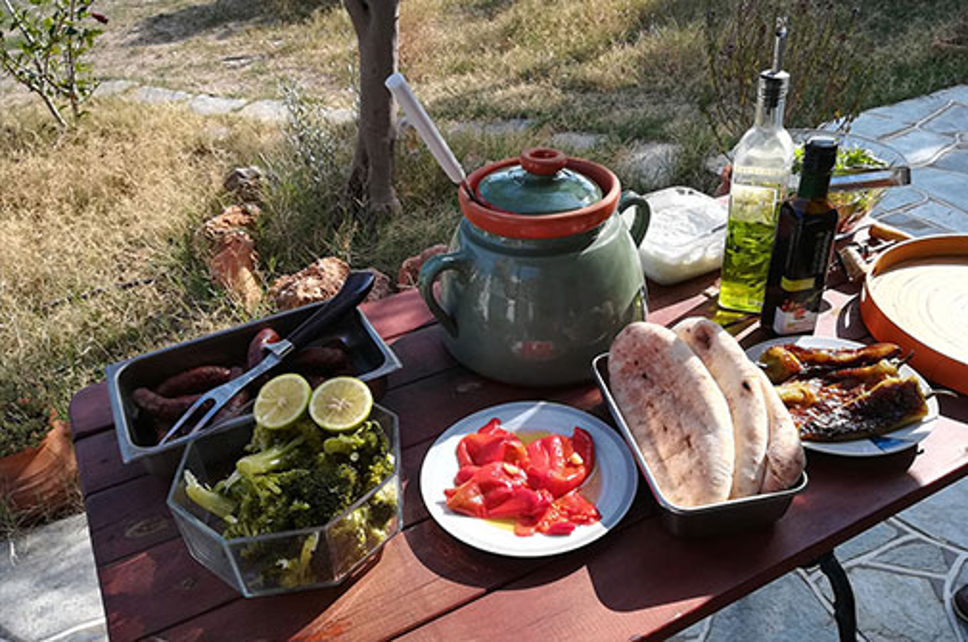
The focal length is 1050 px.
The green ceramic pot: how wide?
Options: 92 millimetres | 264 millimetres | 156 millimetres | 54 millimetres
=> 264 millimetres
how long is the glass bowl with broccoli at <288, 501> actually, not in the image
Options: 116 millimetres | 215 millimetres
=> 215 millimetres
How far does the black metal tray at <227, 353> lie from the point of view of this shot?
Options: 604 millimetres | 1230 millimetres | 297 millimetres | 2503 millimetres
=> 1230 millimetres
